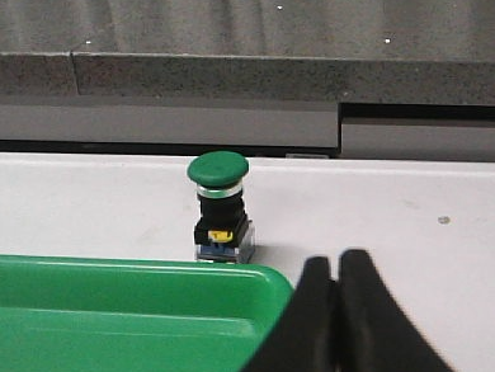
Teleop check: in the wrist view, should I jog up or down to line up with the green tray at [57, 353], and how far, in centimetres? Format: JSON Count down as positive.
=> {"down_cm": 17}
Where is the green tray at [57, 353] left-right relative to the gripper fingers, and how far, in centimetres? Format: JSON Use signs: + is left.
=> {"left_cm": 16}
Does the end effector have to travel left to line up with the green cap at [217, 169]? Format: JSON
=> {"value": true}
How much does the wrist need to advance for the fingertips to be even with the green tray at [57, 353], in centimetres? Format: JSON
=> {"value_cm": 19}
